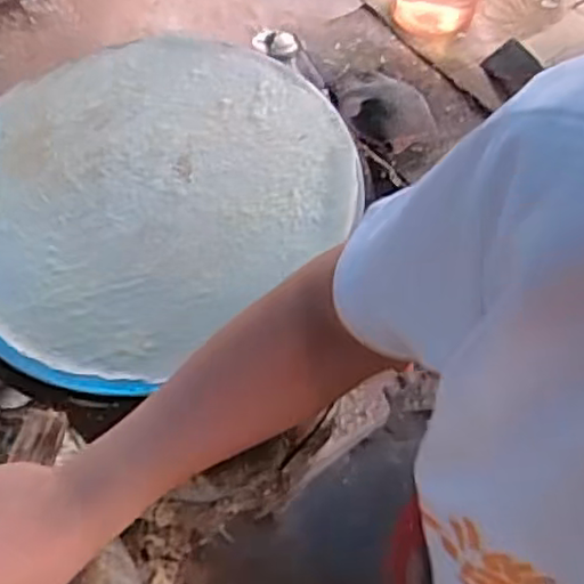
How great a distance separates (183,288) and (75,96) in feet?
0.784

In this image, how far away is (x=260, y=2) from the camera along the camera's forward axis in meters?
2.021

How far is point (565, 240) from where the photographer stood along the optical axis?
22.8 centimetres

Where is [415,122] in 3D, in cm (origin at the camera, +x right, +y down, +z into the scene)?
(13.7, -18.8, 80.9)

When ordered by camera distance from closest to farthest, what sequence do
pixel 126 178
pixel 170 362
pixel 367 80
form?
pixel 170 362, pixel 126 178, pixel 367 80

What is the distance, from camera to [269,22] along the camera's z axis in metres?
2.024

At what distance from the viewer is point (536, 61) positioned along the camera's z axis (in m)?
0.830

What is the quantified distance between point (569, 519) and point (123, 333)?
410 mm

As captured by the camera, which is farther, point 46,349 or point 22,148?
point 22,148

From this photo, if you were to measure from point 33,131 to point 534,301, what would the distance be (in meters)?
0.582

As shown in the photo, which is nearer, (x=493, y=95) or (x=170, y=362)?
(x=170, y=362)

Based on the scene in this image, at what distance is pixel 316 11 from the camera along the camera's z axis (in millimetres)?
2025

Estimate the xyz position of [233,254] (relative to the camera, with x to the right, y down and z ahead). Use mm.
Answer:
(-50, -33, 634)

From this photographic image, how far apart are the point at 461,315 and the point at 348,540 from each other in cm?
125.2

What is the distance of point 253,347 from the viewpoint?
1.398 ft

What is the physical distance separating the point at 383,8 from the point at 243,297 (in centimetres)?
49.2

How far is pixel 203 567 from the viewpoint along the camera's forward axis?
130.9cm

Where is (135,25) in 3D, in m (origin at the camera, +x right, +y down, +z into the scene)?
(-0.430, -0.733, 2.002)

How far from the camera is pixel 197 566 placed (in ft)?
4.281

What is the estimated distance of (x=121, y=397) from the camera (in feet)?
1.942

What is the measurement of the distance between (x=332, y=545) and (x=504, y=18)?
0.980 meters

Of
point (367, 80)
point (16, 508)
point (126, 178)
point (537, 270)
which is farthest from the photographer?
point (367, 80)

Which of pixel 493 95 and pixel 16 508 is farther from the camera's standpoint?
pixel 493 95
